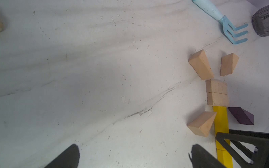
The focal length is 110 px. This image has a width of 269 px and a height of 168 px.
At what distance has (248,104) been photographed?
0.343 metres

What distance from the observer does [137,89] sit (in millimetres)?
212

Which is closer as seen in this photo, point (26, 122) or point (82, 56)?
point (26, 122)

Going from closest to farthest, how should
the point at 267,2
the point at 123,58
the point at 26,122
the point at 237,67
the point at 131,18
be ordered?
the point at 26,122 → the point at 123,58 → the point at 131,18 → the point at 237,67 → the point at 267,2

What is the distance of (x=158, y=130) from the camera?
0.213 meters

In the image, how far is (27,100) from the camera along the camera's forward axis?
151mm

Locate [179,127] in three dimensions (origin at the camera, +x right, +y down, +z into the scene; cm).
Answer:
(9.3, 8.3, 23.2)

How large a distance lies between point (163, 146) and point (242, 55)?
0.397 metres

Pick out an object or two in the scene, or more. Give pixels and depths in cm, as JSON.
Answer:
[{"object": "pinwheel", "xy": [217, 93], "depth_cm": 27.2}]

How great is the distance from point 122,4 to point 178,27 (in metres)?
0.143

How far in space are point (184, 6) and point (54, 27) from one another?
0.307 meters

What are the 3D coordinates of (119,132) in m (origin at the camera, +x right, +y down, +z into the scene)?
(-0.024, 0.074, 0.186)

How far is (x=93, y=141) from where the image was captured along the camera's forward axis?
0.557 feet

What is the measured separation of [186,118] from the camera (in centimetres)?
24.3

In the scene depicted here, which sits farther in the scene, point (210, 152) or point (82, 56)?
point (210, 152)

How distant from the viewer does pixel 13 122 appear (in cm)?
14.2

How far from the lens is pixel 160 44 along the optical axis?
252 millimetres

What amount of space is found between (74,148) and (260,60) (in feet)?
2.035
